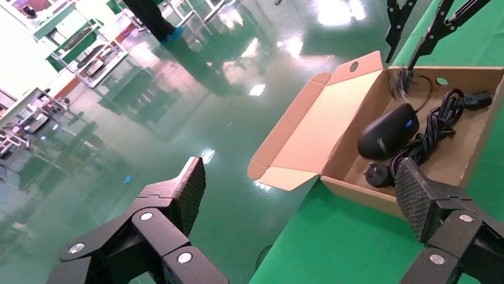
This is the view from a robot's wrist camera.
- How wide is the mouse at pixel 387,134, so I know how far to open the claw?
- Around 58 mm
- What's the camera's distance to the mouse at pixel 387,134?
- Around 464 mm
